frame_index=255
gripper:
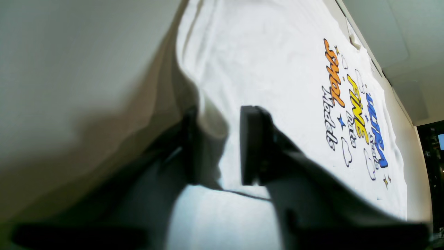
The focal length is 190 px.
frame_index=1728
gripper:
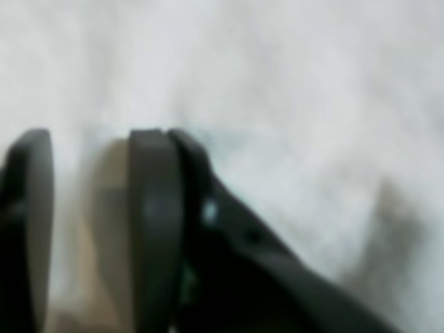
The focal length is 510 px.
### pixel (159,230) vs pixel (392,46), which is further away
That's pixel (392,46).

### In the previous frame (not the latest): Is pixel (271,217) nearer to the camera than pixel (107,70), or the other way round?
pixel (107,70)

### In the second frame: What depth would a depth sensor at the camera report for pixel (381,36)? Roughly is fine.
About 13 centimetres.

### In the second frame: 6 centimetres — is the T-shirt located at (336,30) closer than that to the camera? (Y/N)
N.

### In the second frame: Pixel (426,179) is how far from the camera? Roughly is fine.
13 centimetres or so.

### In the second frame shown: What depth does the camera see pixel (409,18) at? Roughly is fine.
Roughly 13 centimetres.

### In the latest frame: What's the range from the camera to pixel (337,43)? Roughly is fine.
About 13 centimetres from the camera.

